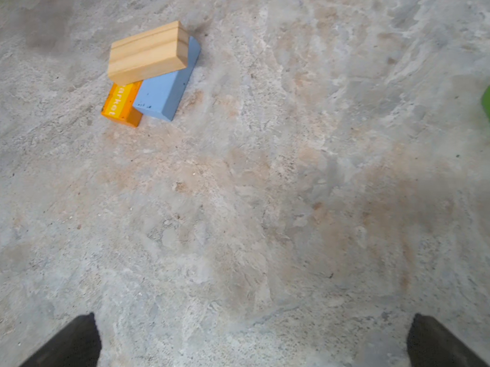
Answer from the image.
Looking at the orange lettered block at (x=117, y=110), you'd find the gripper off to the right in this shot.
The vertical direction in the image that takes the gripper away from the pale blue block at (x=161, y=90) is down.
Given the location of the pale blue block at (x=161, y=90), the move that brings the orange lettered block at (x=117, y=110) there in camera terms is 1.4 in right, 0.5 in up and 0.4 in back.
